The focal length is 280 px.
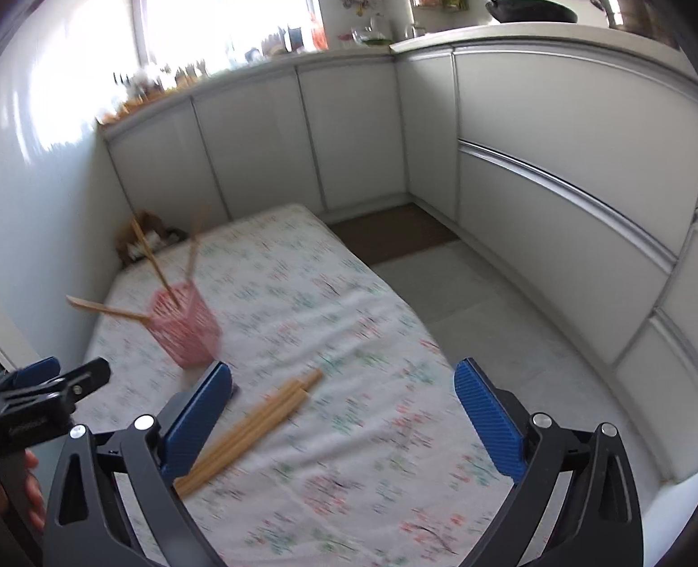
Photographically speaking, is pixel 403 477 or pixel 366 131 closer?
pixel 403 477

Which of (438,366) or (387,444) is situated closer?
(387,444)

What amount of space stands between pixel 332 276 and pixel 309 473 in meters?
0.309

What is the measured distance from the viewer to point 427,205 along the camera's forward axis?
116.3cm

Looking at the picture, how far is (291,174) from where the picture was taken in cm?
102.7

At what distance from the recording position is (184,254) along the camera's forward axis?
60.6 cm

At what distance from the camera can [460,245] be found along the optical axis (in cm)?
99.6

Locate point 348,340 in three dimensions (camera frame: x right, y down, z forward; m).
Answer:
(0.000, 0.073, 0.349)

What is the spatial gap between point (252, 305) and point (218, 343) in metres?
0.089

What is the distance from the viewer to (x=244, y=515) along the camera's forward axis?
7.31 inches

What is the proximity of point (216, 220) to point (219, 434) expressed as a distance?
0.961 metres

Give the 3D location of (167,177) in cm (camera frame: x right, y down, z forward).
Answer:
(-70.0, -41.4, 84.6)

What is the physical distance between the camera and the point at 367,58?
817 millimetres

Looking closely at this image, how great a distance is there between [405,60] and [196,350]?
1.121 m

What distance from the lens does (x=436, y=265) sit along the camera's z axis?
928 millimetres

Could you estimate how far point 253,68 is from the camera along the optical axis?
2.374 feet

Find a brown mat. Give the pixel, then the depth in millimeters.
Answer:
(393,231), 1135 millimeters

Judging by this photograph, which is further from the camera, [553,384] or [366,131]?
[366,131]
